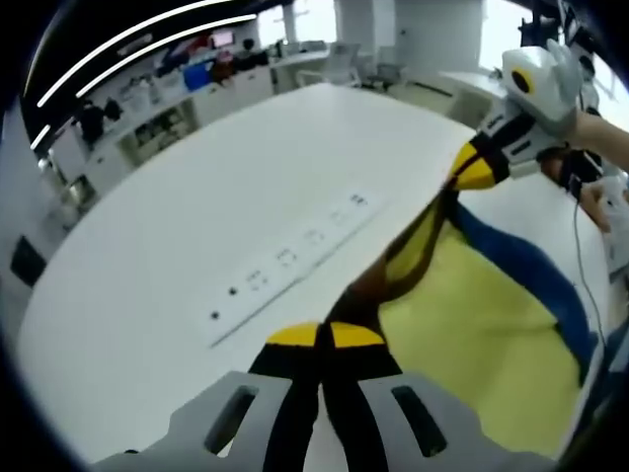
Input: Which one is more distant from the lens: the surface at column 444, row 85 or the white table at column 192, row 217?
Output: the surface at column 444, row 85
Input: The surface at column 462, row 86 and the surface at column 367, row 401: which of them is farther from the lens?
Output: the surface at column 462, row 86
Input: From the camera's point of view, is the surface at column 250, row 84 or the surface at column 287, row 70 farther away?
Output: the surface at column 287, row 70
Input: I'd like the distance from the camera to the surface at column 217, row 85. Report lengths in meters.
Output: about 1.39m
